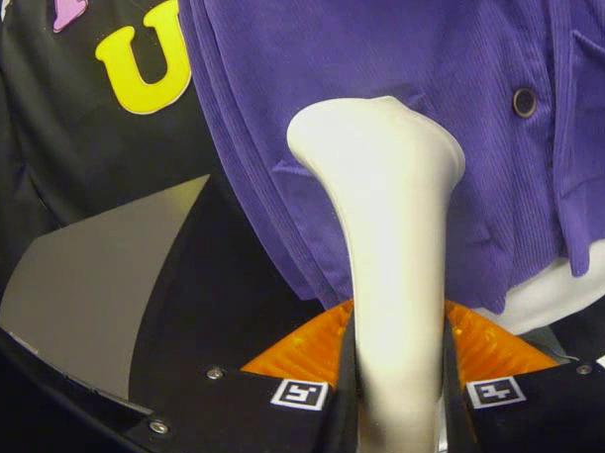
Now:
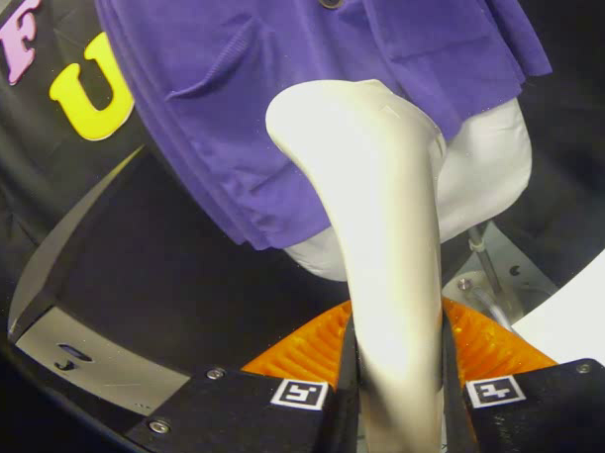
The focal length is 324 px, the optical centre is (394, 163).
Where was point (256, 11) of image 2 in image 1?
[426, 87]
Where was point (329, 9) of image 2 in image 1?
[520, 117]
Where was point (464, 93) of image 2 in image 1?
[600, 221]
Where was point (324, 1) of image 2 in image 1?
[517, 104]
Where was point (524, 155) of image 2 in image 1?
out of view
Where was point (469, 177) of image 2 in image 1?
[563, 292]
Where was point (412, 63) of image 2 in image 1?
[574, 194]
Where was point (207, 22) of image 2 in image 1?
[351, 82]
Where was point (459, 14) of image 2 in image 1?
out of view
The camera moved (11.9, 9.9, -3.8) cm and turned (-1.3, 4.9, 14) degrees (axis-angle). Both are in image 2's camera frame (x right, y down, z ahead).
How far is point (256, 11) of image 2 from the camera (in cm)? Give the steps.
Match in image 1: (426, 87)
Lens distortion: too large to triangulate
Depth ≈ 25.9 cm
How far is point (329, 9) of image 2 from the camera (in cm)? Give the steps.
Match in image 1: (520, 117)
Lens distortion: too large to triangulate
Depth ≈ 26.4 cm
